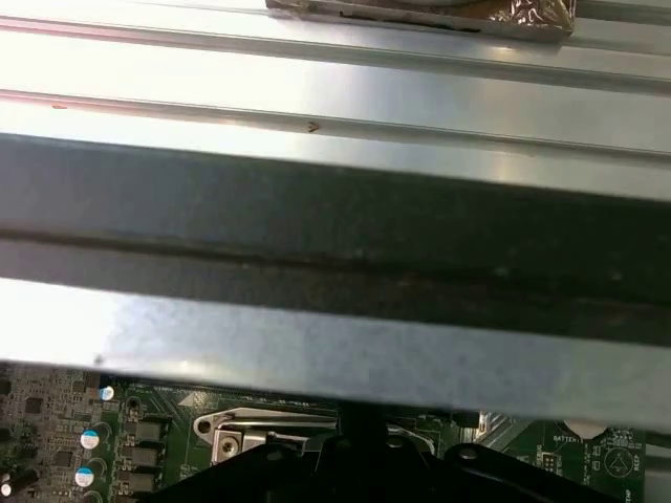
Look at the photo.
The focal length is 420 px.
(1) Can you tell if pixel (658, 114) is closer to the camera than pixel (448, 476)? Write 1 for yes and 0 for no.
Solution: 0
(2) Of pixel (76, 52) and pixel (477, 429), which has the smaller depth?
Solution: Pixel (477, 429)
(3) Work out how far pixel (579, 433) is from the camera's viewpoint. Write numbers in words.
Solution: Seven inches
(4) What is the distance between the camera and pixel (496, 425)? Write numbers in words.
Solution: Seven inches
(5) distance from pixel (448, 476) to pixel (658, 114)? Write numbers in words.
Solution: Nine inches
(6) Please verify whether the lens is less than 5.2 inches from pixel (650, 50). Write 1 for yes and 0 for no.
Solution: 0
